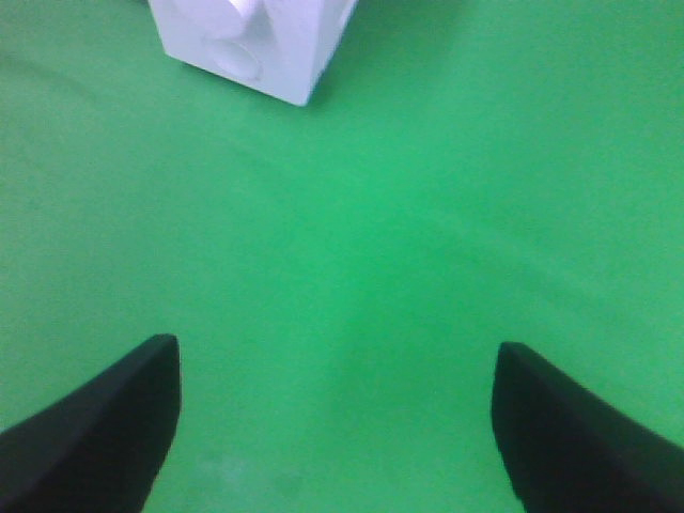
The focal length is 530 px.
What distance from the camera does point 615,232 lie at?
1.179 ft

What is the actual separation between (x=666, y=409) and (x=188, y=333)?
0.967ft

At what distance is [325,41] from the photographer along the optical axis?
0.910 ft

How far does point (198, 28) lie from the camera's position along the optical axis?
10.82 inches

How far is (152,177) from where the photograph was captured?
1.072 feet

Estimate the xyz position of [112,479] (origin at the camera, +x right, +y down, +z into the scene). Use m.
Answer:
(-0.036, 0.038, 0.085)

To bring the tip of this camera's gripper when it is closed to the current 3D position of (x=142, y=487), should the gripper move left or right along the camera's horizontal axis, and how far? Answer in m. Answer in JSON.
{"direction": "left", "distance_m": 0.037}

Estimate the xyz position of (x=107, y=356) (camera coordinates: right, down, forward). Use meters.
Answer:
(-0.130, 0.066, 0.299)

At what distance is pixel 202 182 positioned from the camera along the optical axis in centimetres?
33.0

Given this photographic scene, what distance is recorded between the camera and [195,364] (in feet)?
0.998

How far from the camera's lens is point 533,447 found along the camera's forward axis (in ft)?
0.336

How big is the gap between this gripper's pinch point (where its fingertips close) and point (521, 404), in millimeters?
38

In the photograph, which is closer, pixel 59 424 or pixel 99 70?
pixel 59 424

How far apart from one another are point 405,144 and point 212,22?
157 millimetres

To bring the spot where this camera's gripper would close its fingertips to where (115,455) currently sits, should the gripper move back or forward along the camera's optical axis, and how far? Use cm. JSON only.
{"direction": "back", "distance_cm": 3.5}

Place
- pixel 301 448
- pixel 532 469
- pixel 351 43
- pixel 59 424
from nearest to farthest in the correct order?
pixel 59 424, pixel 532 469, pixel 301 448, pixel 351 43

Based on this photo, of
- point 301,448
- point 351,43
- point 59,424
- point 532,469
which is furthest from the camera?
point 351,43

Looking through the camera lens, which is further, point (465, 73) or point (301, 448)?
point (465, 73)

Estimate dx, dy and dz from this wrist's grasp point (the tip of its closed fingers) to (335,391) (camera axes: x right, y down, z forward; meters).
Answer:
(-0.004, 0.058, 0.190)

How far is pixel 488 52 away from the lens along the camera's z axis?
0.380 m

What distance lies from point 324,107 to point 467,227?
12.2 cm

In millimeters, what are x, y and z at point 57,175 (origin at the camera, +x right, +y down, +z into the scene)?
(-169, -36, 320)

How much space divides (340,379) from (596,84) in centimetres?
27.5

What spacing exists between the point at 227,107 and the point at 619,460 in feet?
1.024

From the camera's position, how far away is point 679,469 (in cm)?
7.4

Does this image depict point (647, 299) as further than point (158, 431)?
Yes
